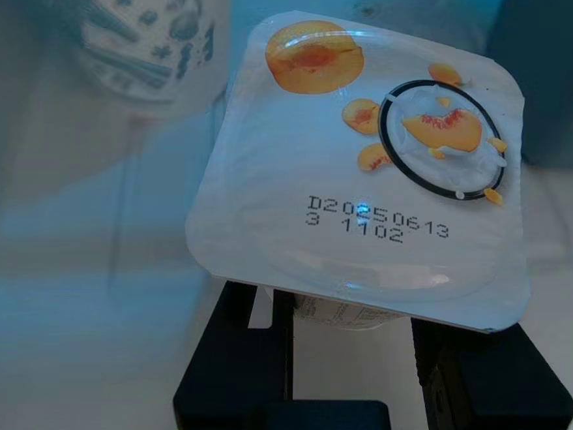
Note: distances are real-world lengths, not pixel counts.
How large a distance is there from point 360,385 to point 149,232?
0.085 meters

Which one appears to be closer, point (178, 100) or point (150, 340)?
point (150, 340)

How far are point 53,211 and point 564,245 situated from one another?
0.179 metres

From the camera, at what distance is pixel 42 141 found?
0.529ft

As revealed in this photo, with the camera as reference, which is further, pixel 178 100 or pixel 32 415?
pixel 178 100

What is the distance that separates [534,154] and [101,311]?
16.1 centimetres

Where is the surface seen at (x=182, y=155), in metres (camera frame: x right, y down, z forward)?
(-0.039, -0.022, 0.161)

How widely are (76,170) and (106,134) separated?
18 mm

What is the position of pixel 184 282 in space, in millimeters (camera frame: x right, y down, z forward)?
(-33, 22, 139)

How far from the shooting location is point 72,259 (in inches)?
5.61

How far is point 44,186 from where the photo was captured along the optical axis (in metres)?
0.154

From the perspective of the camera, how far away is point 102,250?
5.67 inches

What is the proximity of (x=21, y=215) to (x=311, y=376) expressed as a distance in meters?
0.111

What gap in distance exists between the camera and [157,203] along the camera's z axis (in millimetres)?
152

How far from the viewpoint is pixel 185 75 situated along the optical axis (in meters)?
0.157

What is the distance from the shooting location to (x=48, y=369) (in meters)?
0.126

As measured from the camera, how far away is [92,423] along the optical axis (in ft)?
0.394

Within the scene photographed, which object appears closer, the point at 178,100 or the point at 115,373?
the point at 115,373

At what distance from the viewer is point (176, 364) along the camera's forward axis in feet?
0.420

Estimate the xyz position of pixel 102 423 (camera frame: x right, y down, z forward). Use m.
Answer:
(-0.051, 0.058, 0.120)

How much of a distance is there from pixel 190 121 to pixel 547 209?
0.139 m
